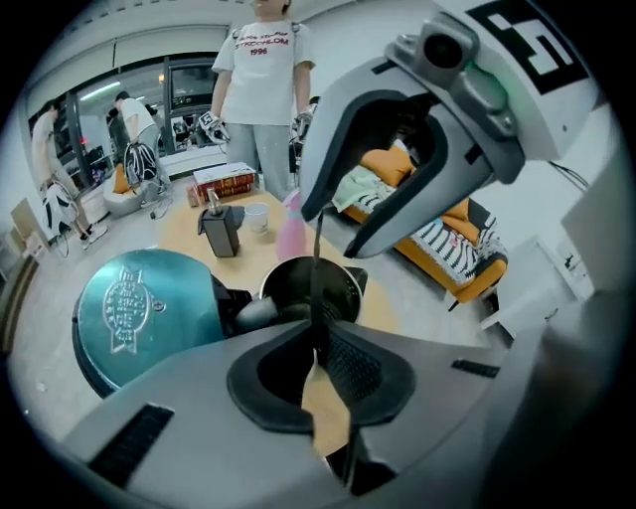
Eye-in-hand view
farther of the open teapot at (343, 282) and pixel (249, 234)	pixel (249, 234)
